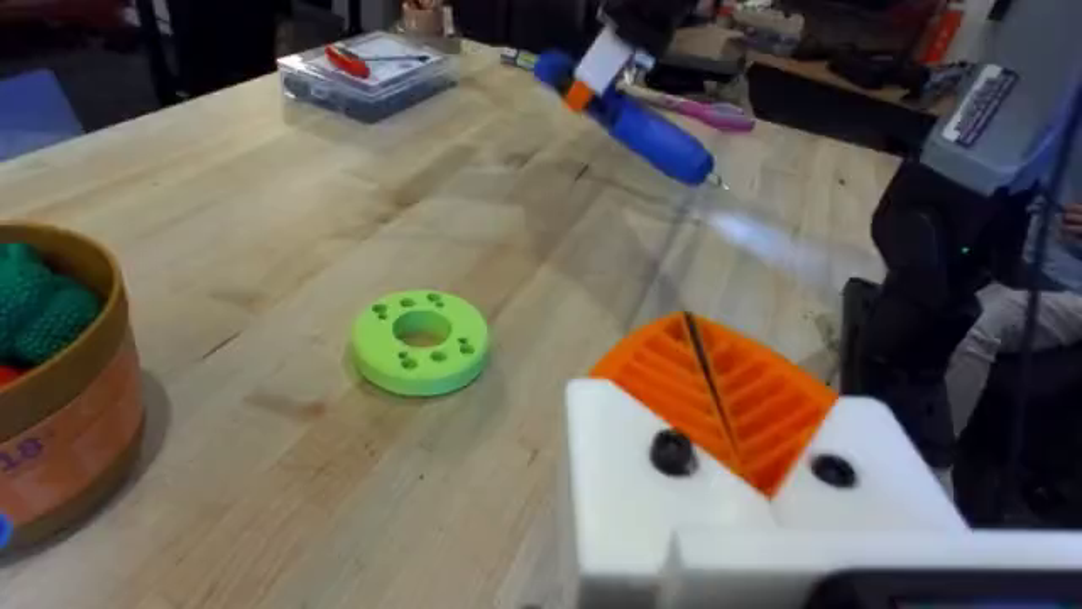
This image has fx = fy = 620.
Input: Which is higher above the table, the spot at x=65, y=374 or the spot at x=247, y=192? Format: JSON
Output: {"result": "spot at x=65, y=374"}
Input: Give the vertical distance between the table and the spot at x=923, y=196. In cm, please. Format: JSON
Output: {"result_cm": 13.8}
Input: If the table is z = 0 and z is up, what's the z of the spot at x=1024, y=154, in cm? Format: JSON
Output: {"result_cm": 18.1}
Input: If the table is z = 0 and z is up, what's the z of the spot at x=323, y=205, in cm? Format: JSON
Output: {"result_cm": 0.0}
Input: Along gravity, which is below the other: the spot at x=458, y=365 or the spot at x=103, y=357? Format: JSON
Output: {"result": "spot at x=458, y=365"}
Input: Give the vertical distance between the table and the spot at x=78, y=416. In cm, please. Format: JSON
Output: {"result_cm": 6.8}
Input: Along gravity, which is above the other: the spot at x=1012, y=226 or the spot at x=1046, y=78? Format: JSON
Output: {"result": "spot at x=1046, y=78"}
